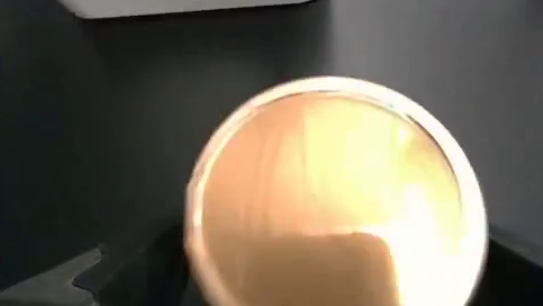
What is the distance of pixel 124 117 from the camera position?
0.742ft

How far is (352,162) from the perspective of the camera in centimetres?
8.3

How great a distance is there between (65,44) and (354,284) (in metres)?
0.26

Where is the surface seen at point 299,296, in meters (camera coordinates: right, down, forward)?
(0.006, 0.030, 0.076)

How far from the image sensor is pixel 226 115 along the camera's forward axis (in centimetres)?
21.9

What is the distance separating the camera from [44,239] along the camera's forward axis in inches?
7.81

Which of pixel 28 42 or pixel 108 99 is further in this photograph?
pixel 28 42

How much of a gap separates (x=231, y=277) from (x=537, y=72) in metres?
0.22

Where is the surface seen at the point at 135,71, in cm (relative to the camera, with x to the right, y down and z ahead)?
(-8.9, -5.3, 24.0)

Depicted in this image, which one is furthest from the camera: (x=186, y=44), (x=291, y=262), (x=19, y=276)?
(x=186, y=44)

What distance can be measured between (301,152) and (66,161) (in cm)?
18.5

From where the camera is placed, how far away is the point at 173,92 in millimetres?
230

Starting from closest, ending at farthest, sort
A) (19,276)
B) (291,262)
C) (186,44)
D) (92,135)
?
(291,262) → (19,276) → (92,135) → (186,44)

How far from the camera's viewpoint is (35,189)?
0.694 ft

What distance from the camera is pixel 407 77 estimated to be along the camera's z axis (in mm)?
218

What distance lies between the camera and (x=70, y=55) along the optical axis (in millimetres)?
251

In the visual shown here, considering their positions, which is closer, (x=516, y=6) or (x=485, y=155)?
(x=485, y=155)

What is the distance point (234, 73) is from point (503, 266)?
7.37 inches

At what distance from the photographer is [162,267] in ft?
0.28

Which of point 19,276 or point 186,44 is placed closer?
point 19,276

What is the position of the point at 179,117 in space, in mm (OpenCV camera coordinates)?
(-56, -21, 222)
